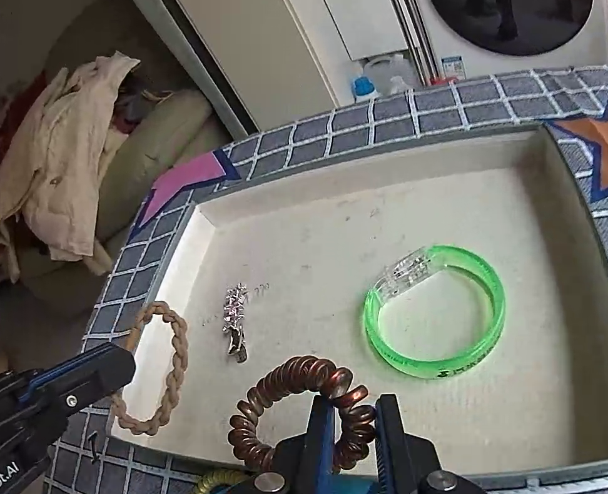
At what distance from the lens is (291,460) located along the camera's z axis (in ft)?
0.262

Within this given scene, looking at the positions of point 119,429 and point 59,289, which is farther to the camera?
point 59,289

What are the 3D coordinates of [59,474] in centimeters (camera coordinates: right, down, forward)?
(-24.0, 19.5, 25.9)

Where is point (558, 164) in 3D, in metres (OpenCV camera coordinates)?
(0.149, -0.056, 0.191)

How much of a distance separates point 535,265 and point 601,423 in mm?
96

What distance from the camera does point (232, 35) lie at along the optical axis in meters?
0.893

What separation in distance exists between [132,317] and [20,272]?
115.9cm

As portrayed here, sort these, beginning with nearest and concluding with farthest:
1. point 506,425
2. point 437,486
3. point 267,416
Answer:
point 437,486, point 506,425, point 267,416

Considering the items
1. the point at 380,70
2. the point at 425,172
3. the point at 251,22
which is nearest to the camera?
the point at 425,172

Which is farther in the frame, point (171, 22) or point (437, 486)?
point (171, 22)

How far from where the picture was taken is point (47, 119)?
933 mm

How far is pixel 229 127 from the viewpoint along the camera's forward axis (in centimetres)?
117.1

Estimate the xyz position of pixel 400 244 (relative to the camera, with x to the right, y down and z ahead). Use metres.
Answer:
(0.061, -0.002, 0.239)

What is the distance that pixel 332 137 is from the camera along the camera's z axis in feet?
1.211

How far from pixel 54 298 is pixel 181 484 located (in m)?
1.354

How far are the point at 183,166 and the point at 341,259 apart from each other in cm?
32.7

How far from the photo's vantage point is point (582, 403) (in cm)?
13.0

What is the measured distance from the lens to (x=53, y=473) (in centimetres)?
26.2

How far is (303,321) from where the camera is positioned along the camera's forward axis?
0.233 metres

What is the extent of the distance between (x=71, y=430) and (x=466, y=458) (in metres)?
0.338

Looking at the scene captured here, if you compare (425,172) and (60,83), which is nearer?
(425,172)

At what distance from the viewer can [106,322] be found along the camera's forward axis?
0.357 meters

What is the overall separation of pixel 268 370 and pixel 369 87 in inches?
43.53
